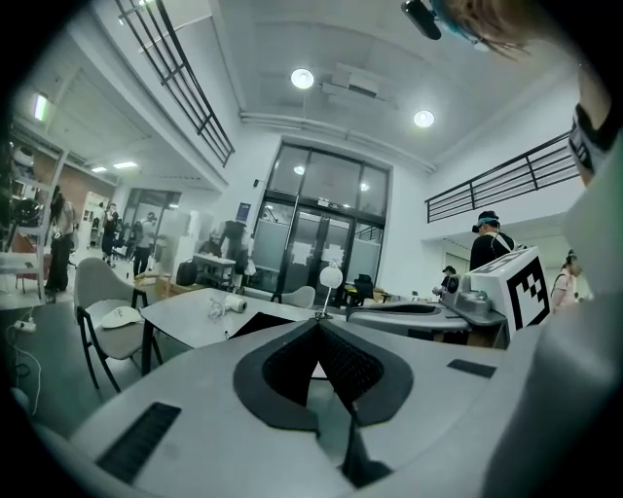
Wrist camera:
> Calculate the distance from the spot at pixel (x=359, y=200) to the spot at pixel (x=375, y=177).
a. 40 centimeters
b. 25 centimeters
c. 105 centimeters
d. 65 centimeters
c
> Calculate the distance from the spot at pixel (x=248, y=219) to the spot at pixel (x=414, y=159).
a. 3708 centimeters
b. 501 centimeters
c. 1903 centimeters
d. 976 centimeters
b
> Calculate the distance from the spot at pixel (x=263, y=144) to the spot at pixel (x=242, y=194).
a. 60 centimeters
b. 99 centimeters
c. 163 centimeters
c
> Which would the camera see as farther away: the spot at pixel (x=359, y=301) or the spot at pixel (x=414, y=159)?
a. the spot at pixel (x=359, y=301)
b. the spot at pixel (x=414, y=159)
b
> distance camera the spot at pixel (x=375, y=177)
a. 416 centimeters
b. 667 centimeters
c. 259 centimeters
a
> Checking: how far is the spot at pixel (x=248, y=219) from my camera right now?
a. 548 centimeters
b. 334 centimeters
b
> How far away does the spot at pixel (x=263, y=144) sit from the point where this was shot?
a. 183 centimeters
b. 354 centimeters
b
